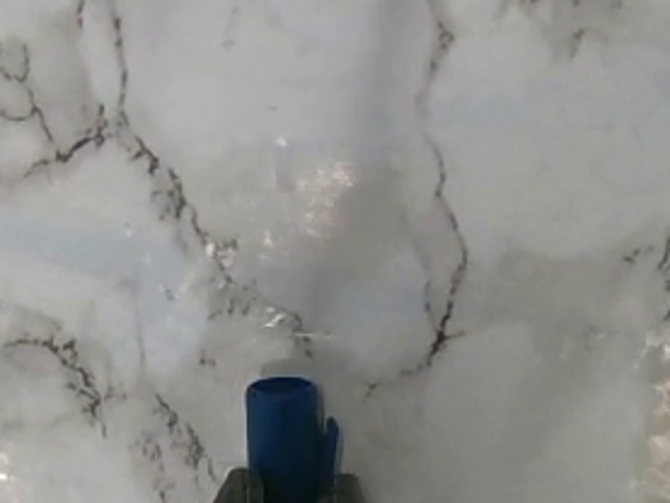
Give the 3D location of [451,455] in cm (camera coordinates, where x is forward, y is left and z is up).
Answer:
(14.8, -1.9, -3.3)

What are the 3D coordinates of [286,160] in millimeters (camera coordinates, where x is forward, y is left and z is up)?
(145, 7, 13)

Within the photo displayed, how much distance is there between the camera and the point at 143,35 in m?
0.15

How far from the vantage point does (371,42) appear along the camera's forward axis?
141mm

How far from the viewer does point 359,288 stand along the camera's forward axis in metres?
0.15

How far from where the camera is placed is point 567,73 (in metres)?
0.14

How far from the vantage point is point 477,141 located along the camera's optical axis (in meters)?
0.14

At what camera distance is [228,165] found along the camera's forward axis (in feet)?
0.48

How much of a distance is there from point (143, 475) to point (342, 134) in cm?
6.5

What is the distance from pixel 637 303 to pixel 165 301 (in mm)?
73

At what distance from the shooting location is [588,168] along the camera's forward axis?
0.457 feet

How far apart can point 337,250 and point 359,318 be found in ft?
0.04

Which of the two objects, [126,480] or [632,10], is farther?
[126,480]

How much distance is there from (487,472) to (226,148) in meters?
0.07

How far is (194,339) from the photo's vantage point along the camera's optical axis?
15.1 centimetres

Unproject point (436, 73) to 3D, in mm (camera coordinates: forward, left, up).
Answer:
(141, -15, 25)

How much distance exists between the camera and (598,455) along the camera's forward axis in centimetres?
14.5

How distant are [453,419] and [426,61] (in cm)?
5.4
